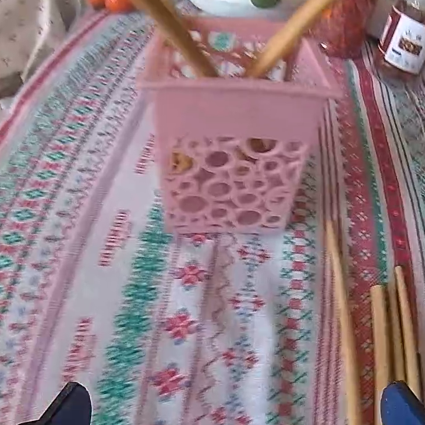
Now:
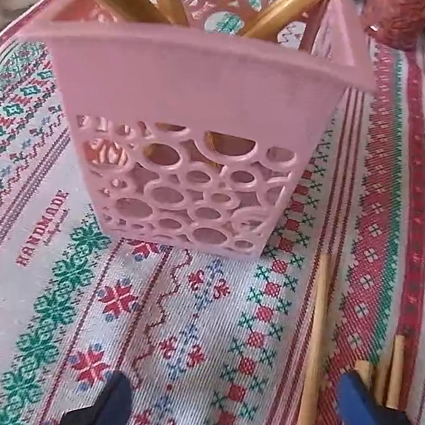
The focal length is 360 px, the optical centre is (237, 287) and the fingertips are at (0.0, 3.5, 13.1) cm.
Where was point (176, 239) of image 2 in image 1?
[223, 226]
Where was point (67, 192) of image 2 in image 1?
[126, 209]
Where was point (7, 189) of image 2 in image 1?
[74, 215]
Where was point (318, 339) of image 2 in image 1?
[340, 277]
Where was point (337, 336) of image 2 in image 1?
[353, 273]
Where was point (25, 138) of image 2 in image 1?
[76, 175]
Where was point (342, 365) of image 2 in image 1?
[362, 293]
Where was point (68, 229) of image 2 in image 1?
[136, 234]
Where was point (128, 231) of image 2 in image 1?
[187, 226]
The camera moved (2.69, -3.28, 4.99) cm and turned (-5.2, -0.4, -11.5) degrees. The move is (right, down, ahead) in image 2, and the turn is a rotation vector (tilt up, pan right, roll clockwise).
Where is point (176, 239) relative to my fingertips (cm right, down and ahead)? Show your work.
Same point in image 1: (223, 226)
Lens distortion: small
Without the rotation = (223, 226) rotated by (5.2, 0.4, 11.5) degrees = (241, 191)
Parallax in x = 241 - 176 = 65 px
Pixels from centre = 241 - 237 = 4 px
Depth = (focal length * move right - pixels from centre * move ahead) / parallax = (360 * 2.69 - 4 * 4.99) / 65 = (968.4 - 19.96) / 65 = 948.44 / 65 = 14.6 cm
Right of the camera = (x - centre x) * depth / focal length = (176 - 237) * 14.6 / 360 = -2.5 cm
Down from the camera = (y - centre y) * depth / focal length = (239 - 287) * 14.6 / 360 = -1.9 cm
From the fingertips = (right, down, depth) - fingertips = (-2.5, -1.9, 14.6) - (0.0, 3.5, 13.1) = (-2.5, -5.4, 1.5) cm
Between the fingers? no
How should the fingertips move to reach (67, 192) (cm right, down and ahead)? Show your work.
Same point in image 1: (126, 209)
Lens distortion: too large to triangulate
Depth by eye ≈ 14.9 cm
Right of the camera ≈ -7.9 cm
Down from the camera ≈ -4.4 cm
From the fingertips = (right, down, depth) - fingertips = (-7.9, -4.4, 14.9) - (0.0, 3.5, 13.1) = (-7.9, -7.9, 1.8) cm
Between the fingers? no
